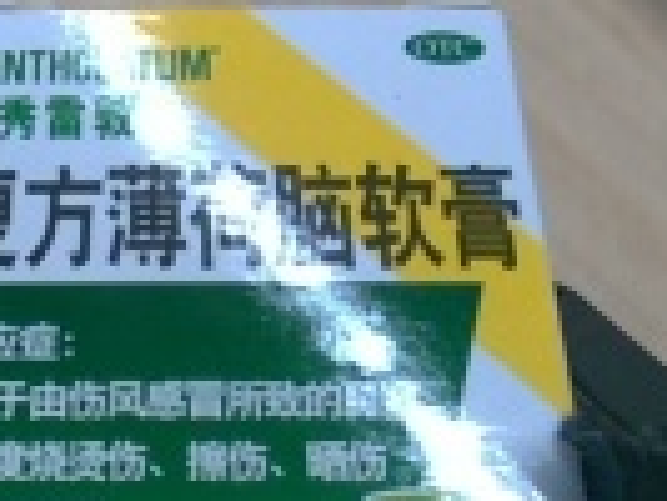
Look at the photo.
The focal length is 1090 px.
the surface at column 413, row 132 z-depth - 0.081 meters
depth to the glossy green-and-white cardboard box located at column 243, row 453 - 0.068 meters
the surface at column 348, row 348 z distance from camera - 0.073 meters
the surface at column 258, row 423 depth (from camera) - 0.069 meters
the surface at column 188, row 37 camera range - 0.082 meters
